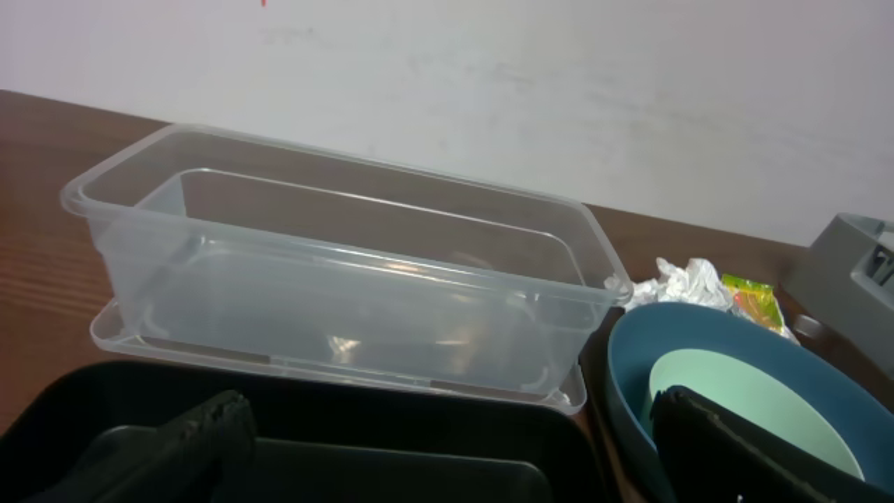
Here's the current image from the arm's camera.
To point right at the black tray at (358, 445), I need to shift 51 millimeters to the left and 137 millimeters down.
